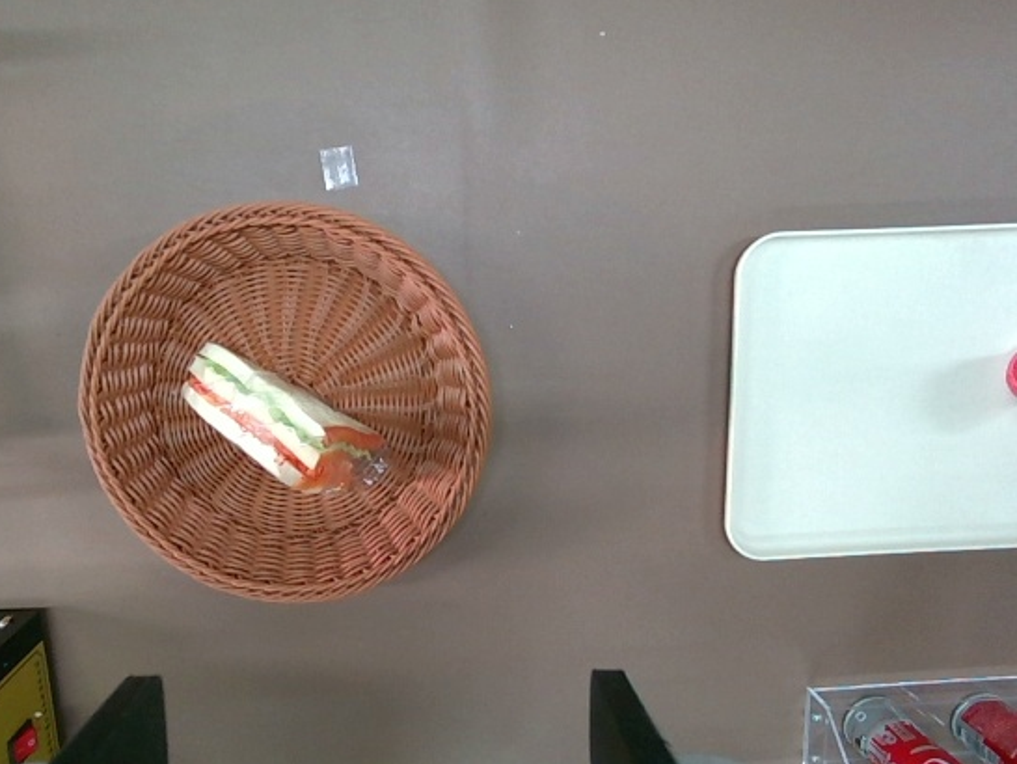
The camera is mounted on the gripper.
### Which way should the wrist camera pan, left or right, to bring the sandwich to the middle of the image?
Left

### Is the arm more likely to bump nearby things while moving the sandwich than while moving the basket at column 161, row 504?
No

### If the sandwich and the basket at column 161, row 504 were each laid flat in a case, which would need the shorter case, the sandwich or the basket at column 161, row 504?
The sandwich

